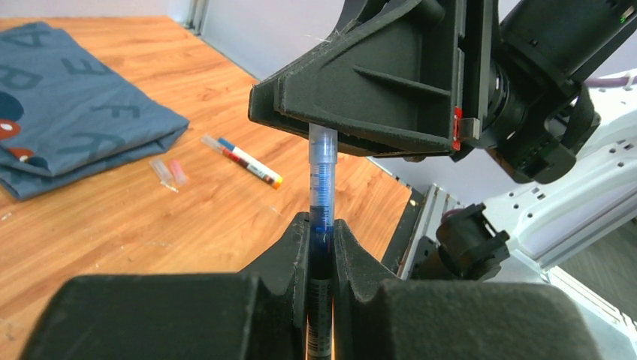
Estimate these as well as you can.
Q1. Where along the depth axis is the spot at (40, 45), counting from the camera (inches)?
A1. 18.3 in

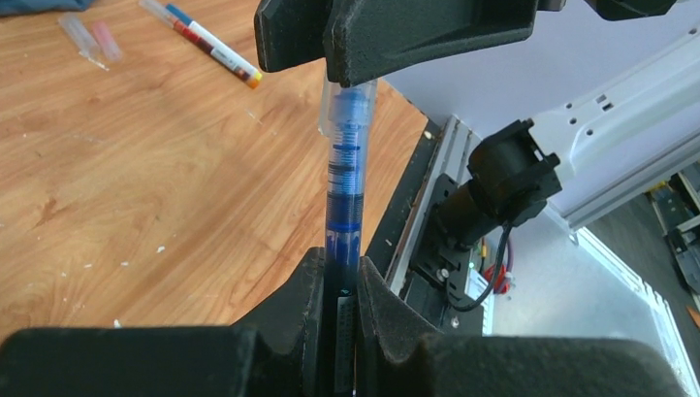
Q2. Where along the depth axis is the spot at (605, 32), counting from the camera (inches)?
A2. 24.3 in

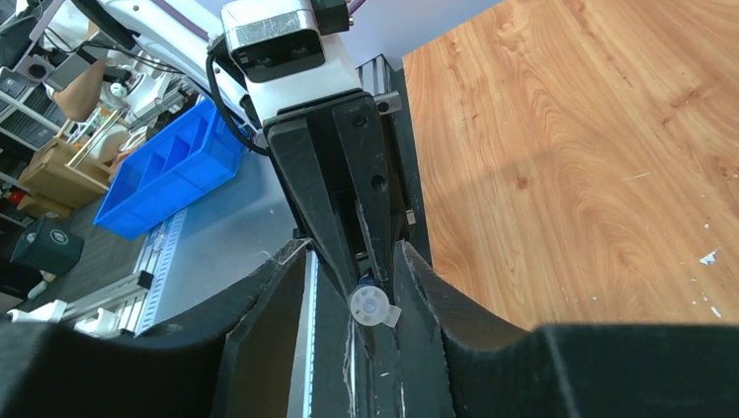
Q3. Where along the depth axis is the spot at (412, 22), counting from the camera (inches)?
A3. 27.6 in

